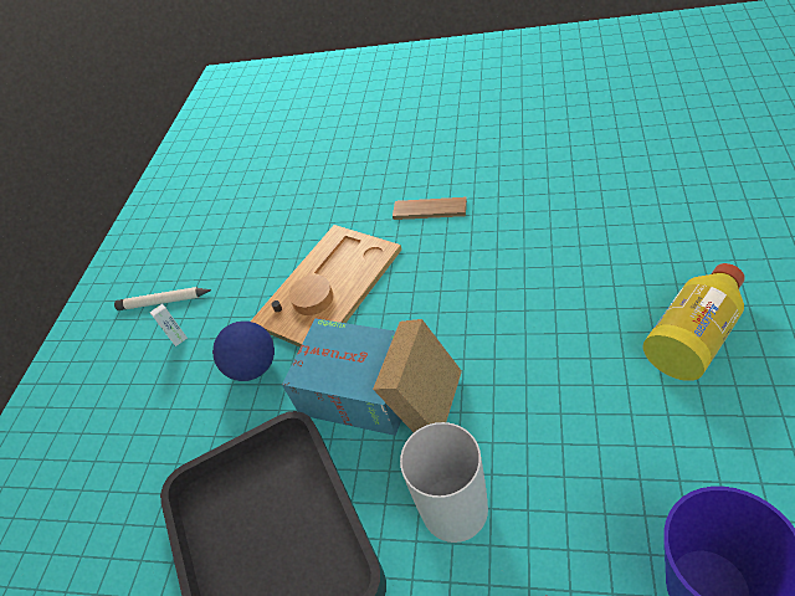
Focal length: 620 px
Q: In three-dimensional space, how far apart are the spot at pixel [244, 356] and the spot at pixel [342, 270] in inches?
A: approximately 7 inches
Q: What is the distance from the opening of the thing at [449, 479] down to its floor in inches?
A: approximately 4 inches
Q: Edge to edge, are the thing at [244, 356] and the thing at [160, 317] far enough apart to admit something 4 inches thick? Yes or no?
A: no
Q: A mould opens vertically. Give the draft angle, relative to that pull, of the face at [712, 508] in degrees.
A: approximately 9°
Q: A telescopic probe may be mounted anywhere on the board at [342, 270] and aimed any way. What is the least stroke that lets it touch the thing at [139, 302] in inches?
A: approximately 3 inches
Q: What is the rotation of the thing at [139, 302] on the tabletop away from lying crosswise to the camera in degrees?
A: approximately 3°
